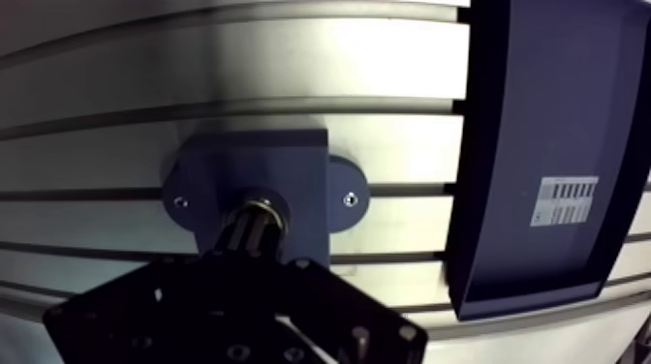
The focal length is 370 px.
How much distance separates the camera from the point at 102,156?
0.199 metres

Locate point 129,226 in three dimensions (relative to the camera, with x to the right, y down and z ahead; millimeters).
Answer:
(-128, 23, 223)

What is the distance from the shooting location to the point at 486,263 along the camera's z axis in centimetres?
22.9

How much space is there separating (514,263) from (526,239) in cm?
2.1

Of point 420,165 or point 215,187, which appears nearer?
point 215,187

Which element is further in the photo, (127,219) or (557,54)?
(127,219)

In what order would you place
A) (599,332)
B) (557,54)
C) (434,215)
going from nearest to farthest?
(557,54) < (434,215) < (599,332)

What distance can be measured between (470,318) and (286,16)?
0.213 metres

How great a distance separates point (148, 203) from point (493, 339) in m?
0.279

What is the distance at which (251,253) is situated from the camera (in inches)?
5.27

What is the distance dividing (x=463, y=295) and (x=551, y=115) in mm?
120

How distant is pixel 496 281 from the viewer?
23.6cm

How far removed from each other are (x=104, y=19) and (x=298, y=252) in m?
0.169

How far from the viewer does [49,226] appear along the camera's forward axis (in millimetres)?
225

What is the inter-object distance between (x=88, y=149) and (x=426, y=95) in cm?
20.1

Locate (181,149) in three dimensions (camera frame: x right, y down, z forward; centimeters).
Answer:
(-7.0, -2.1, 17.5)

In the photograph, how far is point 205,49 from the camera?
172 mm

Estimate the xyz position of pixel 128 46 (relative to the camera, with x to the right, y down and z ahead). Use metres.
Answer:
(-0.104, -0.078, 0.169)

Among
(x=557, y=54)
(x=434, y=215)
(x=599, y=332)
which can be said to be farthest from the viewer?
(x=599, y=332)

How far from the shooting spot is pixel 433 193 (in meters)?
0.217

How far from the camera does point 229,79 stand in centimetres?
18.0

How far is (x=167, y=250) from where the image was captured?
0.232 meters

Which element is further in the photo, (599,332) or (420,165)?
(599,332)
